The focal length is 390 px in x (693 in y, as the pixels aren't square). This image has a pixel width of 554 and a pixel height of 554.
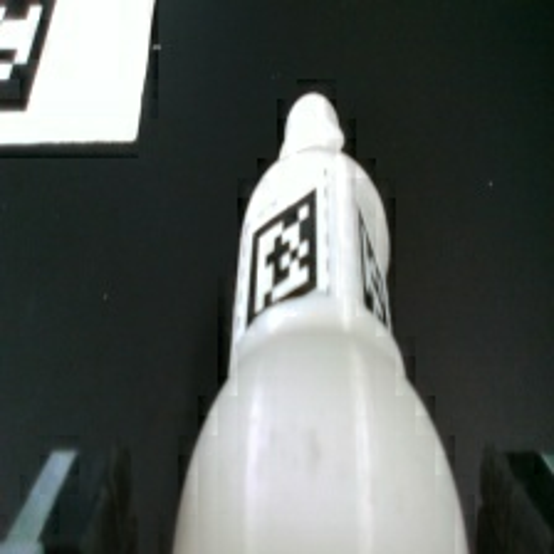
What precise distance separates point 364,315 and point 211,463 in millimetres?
37

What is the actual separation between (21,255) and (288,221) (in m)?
0.109

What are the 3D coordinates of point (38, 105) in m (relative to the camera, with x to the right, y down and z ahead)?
(-0.106, -0.041, 0.172)

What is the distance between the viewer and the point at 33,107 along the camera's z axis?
0.561 ft

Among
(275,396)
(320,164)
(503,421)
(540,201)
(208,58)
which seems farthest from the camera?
(208,58)

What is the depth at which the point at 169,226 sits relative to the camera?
15.2cm

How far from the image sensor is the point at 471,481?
0.397ft

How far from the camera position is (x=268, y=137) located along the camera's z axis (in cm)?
16.8

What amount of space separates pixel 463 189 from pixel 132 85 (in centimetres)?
14.6

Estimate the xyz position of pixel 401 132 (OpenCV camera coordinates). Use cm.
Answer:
(5.3, -3.4, 17.0)

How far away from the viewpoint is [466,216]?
15.6cm

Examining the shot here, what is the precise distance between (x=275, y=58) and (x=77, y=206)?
94 millimetres

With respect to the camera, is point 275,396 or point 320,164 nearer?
point 275,396

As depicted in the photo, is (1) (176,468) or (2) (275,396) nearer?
(2) (275,396)

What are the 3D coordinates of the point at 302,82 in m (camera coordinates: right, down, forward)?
(0.010, -0.049, 0.180)

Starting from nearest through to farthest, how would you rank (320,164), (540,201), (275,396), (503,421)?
1. (275,396)
2. (320,164)
3. (503,421)
4. (540,201)

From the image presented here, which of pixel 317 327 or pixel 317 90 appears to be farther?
pixel 317 90

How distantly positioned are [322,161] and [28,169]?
5.01 inches

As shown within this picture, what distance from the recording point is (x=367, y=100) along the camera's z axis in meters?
0.177

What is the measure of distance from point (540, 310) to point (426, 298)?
1.61 inches

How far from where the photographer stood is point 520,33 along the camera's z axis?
19.5 cm

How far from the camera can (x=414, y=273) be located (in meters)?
0.146

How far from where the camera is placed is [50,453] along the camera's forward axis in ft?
0.399
